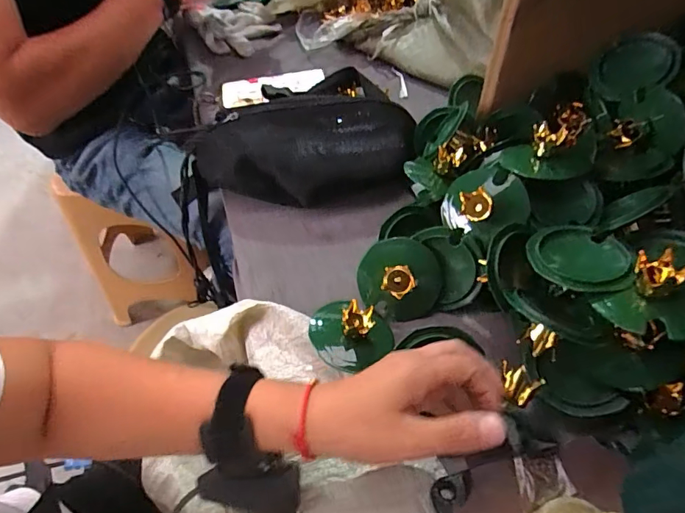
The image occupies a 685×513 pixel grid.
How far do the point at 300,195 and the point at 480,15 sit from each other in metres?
0.337

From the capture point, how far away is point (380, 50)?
0.745 meters

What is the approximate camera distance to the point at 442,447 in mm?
282

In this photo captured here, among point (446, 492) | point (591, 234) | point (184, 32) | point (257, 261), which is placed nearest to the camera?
point (446, 492)

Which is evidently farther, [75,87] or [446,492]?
[75,87]

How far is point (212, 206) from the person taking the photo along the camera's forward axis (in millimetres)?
690

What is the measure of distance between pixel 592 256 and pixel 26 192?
1.972m

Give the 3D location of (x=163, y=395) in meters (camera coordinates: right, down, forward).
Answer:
(-0.123, 0.095, 0.309)

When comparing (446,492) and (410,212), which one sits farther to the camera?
(410,212)

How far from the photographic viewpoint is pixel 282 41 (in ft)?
2.680

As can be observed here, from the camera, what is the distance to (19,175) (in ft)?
5.628

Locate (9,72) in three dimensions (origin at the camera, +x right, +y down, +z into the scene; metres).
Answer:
(-0.402, -0.223, 0.522)

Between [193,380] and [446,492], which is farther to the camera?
[446,492]

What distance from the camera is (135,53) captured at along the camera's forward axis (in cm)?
61.3

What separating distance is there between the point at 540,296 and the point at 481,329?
2.45 inches

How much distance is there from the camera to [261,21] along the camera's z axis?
855mm

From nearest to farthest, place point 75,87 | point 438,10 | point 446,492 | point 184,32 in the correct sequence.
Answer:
point 446,492 → point 75,87 → point 438,10 → point 184,32

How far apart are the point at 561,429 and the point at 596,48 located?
0.413m

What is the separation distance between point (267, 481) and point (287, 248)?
0.811 ft

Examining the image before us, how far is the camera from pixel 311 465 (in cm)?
35.7

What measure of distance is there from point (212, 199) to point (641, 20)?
57.1cm

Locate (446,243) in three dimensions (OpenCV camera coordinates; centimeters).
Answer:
(9.5, -1.3, 43.7)

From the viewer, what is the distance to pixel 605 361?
0.358m
